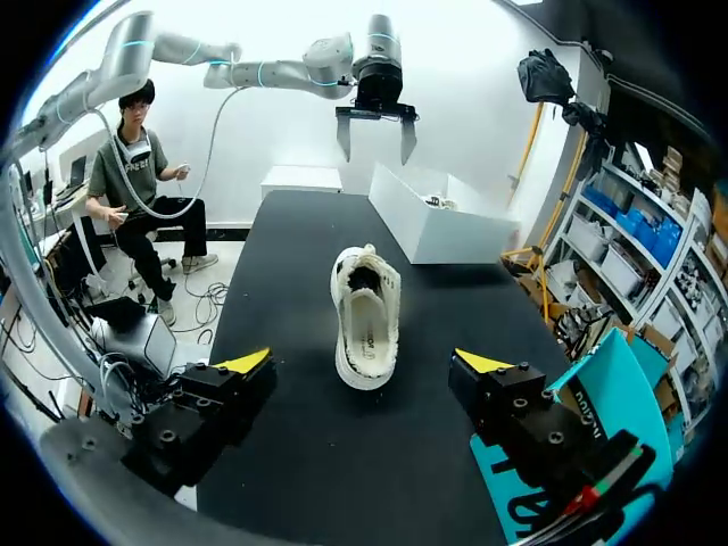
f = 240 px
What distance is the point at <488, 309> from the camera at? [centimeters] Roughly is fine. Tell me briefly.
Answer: In this image, the depth of the point at <488, 309> is roughly 46 cm.
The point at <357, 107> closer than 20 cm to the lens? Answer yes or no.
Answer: no
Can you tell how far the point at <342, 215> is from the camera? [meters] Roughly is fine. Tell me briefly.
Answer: In this image, the depth of the point at <342, 215> is roughly 0.67 m.
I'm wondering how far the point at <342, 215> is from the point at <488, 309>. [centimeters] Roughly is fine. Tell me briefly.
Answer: The Euclidean distance from the point at <488, 309> to the point at <342, 215> measures 45 cm.
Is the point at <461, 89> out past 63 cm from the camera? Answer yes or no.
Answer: yes
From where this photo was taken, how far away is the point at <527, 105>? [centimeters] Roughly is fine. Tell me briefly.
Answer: The point at <527, 105> sits 119 cm from the camera.
